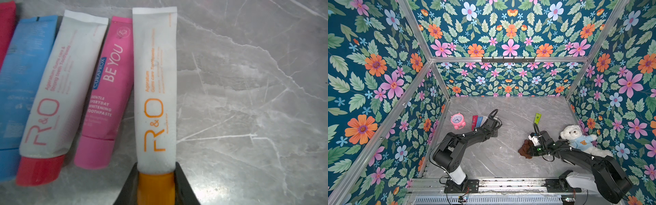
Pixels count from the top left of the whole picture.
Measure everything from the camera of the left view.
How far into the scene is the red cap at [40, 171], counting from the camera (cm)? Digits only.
8.9
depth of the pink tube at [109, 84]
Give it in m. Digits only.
0.106
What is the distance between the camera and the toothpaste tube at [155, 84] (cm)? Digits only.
9.4
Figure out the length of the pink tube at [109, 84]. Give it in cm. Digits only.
14.5
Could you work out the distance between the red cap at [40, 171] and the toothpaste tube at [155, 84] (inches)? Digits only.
4.3
